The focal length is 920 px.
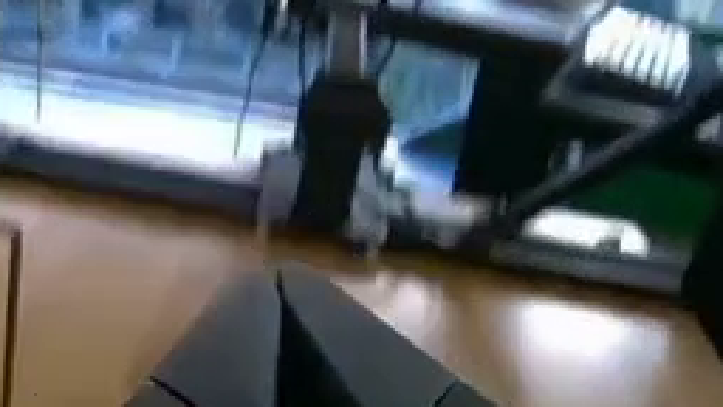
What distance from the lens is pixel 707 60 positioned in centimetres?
149.4

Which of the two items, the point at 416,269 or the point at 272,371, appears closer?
the point at 272,371

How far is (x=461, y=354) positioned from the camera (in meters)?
0.772

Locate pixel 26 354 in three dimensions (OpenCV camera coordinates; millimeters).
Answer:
(-239, 109, 629)

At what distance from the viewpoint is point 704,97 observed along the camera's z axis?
866 mm

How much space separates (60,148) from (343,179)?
31.5cm

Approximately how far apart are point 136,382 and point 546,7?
3.274 feet

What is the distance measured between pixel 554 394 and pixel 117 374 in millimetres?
334

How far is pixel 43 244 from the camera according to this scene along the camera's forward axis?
2.531 ft

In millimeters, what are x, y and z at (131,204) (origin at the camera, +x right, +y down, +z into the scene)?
(-228, 2, 880)

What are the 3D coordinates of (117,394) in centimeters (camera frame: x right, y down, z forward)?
(-16.8, 13.1, 61.6)

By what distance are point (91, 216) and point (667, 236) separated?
2.416 feet

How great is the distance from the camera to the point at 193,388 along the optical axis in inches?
2.83

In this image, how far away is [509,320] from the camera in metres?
0.841

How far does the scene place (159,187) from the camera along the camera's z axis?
923mm

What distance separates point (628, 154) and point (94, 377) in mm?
519

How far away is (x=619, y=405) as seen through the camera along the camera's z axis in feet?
2.484

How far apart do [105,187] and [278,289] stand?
0.844 meters

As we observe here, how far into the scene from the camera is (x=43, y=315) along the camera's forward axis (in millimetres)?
678
